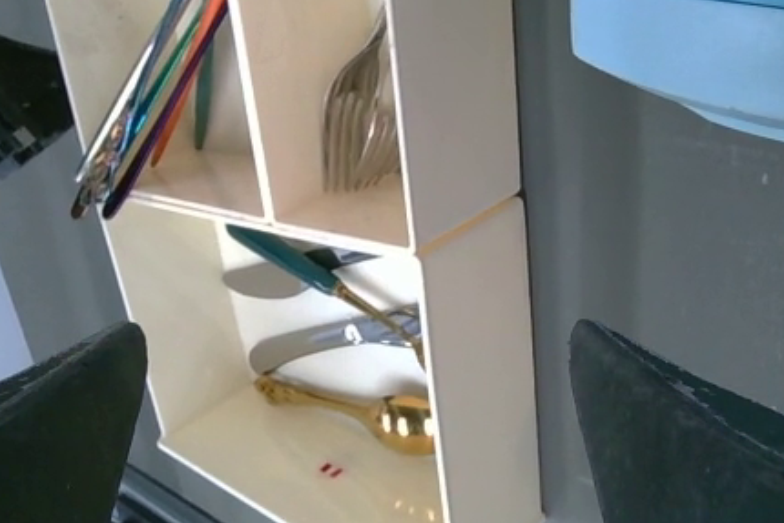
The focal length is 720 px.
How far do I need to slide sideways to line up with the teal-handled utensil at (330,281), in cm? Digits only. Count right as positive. -1.7
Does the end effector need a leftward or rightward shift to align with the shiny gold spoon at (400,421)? right
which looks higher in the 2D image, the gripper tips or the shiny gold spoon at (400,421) the gripper tips
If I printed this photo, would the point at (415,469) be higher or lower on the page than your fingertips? lower
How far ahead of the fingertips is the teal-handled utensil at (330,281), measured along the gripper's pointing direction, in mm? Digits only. 136
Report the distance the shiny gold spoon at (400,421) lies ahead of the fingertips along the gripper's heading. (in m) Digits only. 0.082
